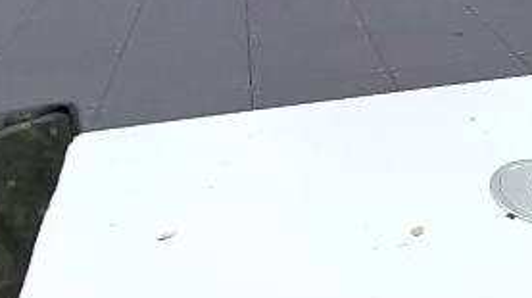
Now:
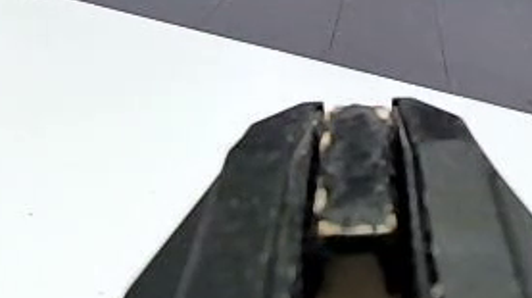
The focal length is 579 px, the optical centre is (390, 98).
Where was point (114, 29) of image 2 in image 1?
out of view
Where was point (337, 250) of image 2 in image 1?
moved
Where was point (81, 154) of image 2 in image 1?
out of view
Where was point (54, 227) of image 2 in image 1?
out of view
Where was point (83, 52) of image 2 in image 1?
out of view
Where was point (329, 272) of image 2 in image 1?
moved
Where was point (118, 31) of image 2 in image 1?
out of view
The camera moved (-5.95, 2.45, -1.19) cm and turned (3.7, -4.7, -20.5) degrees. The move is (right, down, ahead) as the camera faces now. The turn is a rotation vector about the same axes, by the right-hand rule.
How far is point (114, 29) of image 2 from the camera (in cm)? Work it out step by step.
Same point in image 1: out of view, so can't triangulate
Estimated depth ≈ 41.4 cm
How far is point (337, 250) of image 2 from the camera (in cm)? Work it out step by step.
Same point in image 1: it moved, so can't triangulate
Estimated depth ≈ 6.7 cm
